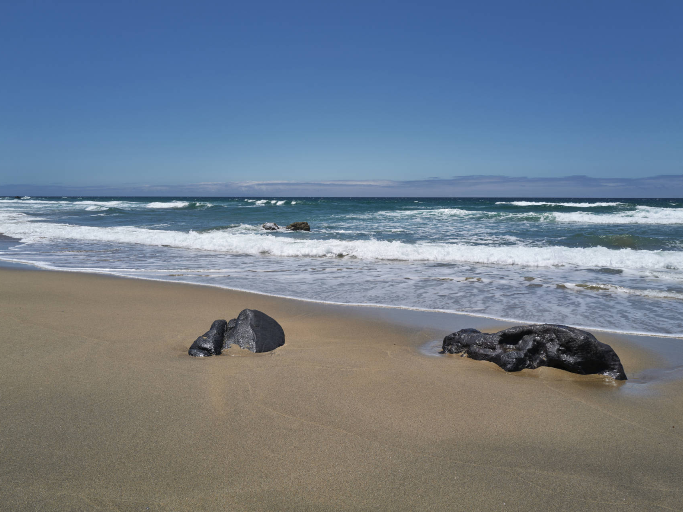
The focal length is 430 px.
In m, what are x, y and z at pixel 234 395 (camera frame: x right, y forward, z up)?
(-0.66, 2.60, -0.86)

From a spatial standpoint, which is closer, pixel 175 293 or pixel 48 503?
pixel 48 503

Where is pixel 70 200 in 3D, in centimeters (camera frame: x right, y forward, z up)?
(-4696, 7296, 970)

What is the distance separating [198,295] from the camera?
580 cm

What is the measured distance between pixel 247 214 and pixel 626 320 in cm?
2615

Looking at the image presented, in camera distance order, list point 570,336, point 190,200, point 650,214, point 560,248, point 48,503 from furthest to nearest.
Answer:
1. point 190,200
2. point 650,214
3. point 560,248
4. point 570,336
5. point 48,503

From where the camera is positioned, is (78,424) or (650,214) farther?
(650,214)

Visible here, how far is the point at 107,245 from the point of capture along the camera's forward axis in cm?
1250

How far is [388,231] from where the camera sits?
17.7 meters

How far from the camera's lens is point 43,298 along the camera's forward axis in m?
5.14

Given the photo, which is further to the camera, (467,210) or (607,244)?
(467,210)

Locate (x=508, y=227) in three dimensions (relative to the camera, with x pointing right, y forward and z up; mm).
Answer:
(7420, 19267, 1281)

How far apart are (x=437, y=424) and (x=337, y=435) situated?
56cm

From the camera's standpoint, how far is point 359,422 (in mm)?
2320

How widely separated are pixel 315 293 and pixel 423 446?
4.21 metres

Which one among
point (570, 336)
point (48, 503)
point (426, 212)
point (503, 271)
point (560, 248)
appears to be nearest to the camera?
point (48, 503)

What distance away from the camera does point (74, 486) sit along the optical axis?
5.59 ft

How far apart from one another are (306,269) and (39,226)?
14.9m

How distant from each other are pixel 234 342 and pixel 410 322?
1994 millimetres

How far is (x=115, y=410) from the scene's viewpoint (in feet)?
7.69

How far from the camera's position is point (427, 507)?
1.70 meters

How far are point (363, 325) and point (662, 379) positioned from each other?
8.22 feet

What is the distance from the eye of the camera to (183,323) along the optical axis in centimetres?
432
